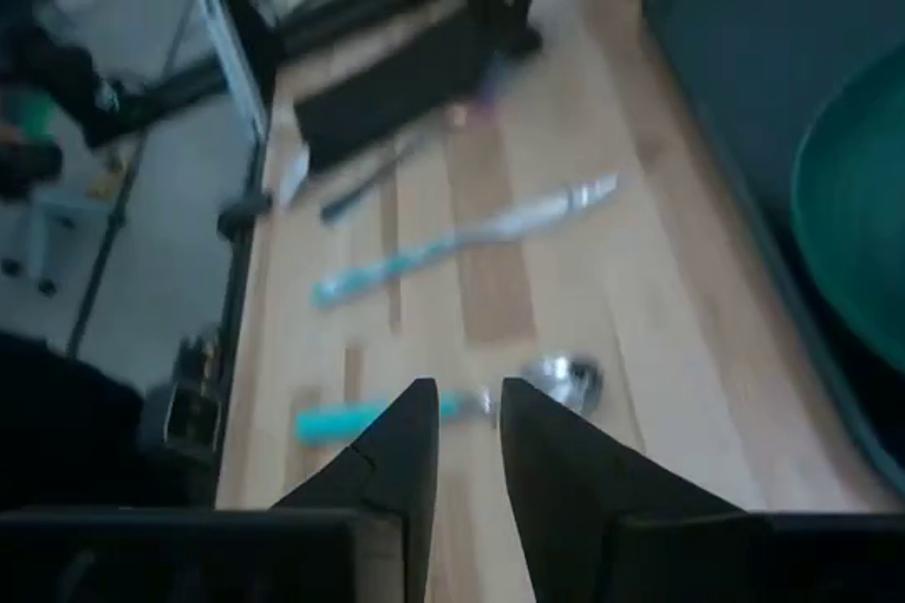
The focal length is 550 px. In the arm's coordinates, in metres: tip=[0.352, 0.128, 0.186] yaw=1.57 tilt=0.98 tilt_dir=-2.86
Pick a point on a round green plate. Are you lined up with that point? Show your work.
Round green plate: at (870, 210)
Where the gripper would land, going straight down: (594, 546)
Offset right in the picture ≈ 0.166 m
Offset up in the picture ≈ 0.150 m
Picture right, in the arm's axes = (cos(yaw), sin(yaw)) = (cos(1.57), sin(1.57)) = (0.001, 1.000)
Picture up, in the arm's axes = (-sin(yaw), cos(yaw)) = (-1.000, 0.001)
Move = offset right * picture right + offset up * picture up = 0.166 * (0.001, 1.000) + 0.150 * (-1.000, 0.001) = (-0.150, 0.166) m
Target = tip + move = (0.352, 0.128) + (-0.150, 0.166) = (0.202, 0.294) m
Length of the move = sqrt((-0.150)^2 + 0.166^2) = 0.224 m
Lined up (within 0.02 m)? 0.224 >= 0.02, so no
